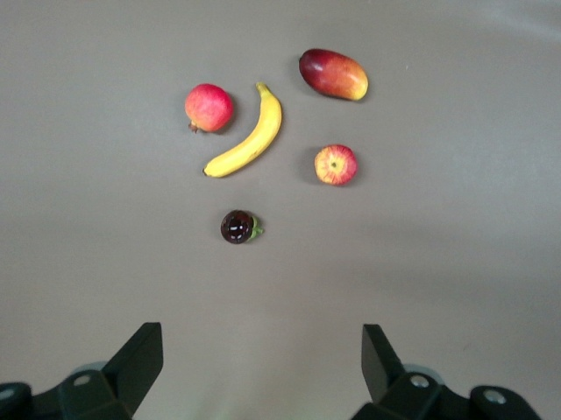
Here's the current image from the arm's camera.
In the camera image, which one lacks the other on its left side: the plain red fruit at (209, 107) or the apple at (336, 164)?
the plain red fruit

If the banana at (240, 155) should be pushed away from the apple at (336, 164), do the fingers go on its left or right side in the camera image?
right

